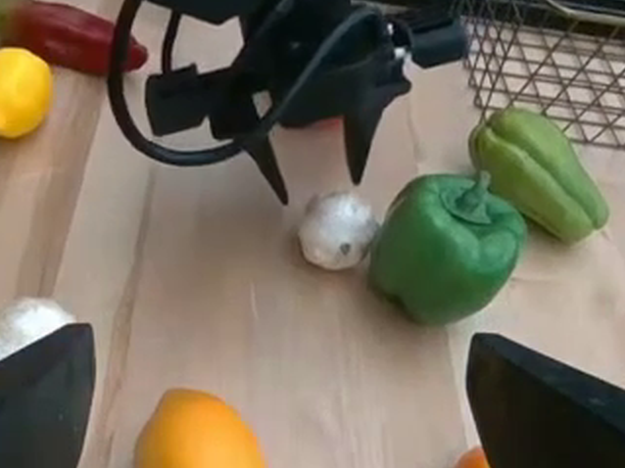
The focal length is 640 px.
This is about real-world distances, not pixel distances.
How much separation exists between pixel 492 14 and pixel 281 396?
1.512ft

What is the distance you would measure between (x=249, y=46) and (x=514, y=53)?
358 mm

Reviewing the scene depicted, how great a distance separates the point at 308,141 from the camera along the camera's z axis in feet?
1.555

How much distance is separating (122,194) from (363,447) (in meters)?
0.213

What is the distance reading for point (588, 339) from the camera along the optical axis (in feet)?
1.374

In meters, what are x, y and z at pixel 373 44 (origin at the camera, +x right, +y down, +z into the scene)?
(0.027, -0.089, 0.305)

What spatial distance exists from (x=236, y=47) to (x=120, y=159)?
0.162 metres

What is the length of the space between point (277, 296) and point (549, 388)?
29.9cm

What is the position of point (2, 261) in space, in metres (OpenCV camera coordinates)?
(-0.180, 0.016, 0.350)

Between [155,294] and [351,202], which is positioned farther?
[351,202]

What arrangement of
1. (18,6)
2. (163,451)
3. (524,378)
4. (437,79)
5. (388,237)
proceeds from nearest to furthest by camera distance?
1. (524,378)
2. (163,451)
3. (388,237)
4. (18,6)
5. (437,79)

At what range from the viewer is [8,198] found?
0.377m

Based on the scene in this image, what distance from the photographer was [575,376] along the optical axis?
0.301ft

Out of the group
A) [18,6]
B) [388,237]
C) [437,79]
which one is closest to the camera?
[388,237]

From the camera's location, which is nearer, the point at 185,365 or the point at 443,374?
the point at 185,365

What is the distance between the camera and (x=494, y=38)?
24.47 inches

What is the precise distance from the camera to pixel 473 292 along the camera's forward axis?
34.3cm

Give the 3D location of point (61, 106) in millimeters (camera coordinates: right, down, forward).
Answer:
(-180, -92, 438)

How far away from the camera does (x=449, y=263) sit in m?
0.341

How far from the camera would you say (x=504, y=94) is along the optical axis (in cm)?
56.7

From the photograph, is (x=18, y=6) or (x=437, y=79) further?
(x=437, y=79)

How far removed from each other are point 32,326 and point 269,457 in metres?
0.135

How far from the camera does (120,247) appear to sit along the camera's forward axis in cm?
37.6
